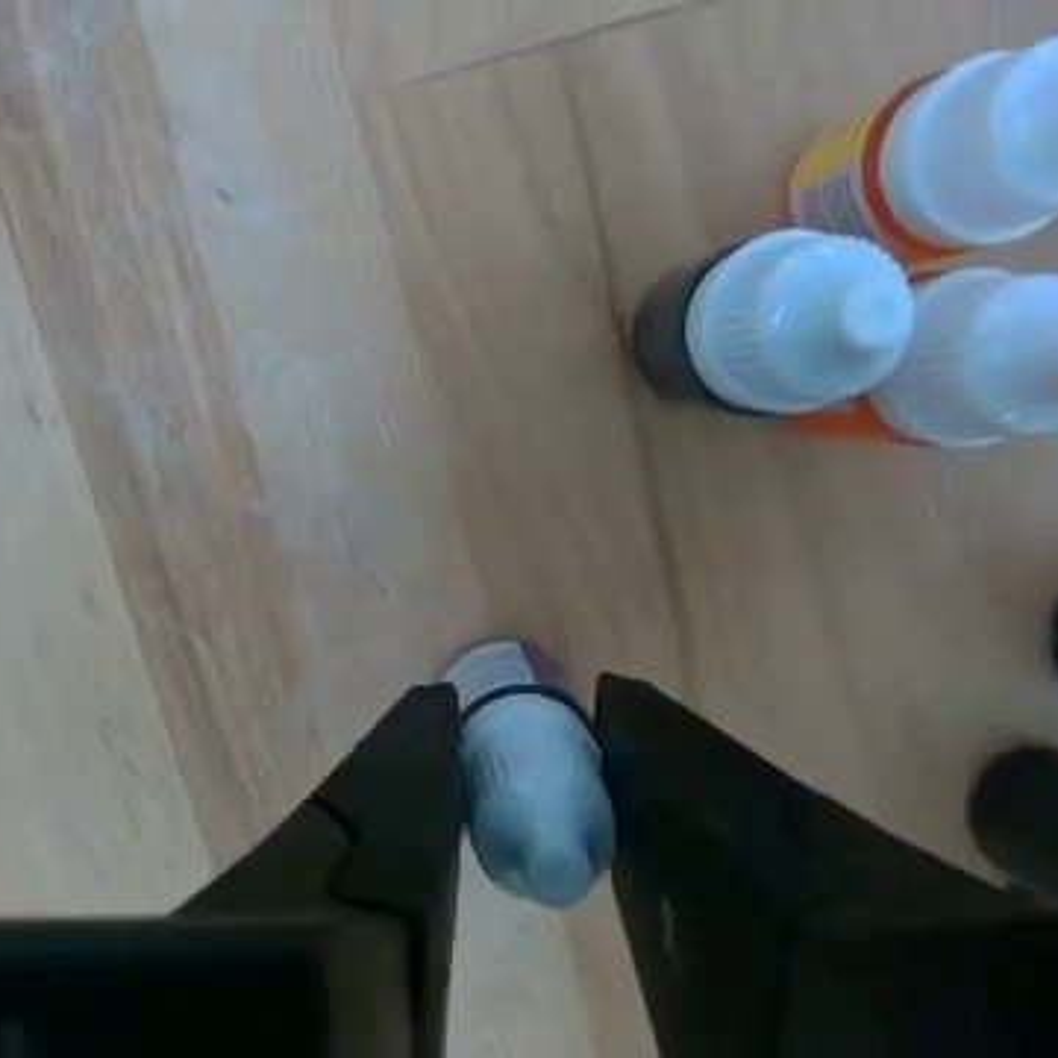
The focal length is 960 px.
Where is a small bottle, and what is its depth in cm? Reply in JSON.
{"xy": [1006, 136], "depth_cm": 8.1}
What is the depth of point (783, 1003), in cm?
6.1
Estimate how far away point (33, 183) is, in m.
0.118
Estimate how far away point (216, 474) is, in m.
0.125
